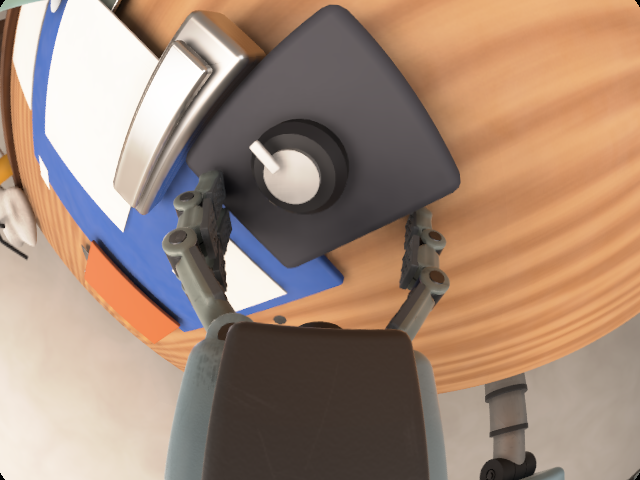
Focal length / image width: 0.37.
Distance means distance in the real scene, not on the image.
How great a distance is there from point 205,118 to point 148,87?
0.04 meters

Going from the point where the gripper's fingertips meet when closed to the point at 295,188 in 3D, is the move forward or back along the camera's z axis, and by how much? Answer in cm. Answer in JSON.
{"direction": "back", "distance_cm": 4.1}

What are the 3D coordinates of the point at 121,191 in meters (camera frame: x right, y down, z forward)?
(-0.151, -0.037, 0.135)

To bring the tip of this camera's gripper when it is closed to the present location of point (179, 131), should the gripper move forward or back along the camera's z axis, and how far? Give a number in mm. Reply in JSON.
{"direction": "back", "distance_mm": 38}

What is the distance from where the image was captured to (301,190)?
4.09 inches

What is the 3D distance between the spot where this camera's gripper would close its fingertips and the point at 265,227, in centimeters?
3.5

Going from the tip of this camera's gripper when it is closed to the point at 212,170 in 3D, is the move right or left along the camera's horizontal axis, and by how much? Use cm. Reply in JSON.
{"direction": "left", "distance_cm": 6.0}

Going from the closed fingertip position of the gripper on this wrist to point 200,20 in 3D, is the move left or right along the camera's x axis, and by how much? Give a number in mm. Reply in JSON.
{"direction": "left", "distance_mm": 52}

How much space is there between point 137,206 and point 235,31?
0.495 ft

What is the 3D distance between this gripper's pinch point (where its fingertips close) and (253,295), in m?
0.14

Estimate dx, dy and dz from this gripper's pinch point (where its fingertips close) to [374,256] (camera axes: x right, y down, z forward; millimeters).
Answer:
(44, 34, 38)

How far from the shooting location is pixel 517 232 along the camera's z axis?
0.14 meters

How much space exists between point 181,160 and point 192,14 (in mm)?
97

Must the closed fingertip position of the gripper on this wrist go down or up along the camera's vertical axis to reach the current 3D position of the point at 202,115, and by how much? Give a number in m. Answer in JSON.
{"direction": "up", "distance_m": 0.044}

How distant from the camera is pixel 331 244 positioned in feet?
0.47

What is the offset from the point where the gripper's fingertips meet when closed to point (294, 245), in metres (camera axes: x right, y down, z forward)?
(-0.014, 0.024, 0.005)

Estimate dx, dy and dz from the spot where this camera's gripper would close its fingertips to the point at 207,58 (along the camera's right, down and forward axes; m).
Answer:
(-0.050, -0.063, -0.066)

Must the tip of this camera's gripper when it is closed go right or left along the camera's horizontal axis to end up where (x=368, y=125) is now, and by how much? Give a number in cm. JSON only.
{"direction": "right", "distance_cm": 2.3}

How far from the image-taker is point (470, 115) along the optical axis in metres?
0.10

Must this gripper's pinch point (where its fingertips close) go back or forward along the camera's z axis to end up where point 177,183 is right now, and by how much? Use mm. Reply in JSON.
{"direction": "forward", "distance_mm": 25}
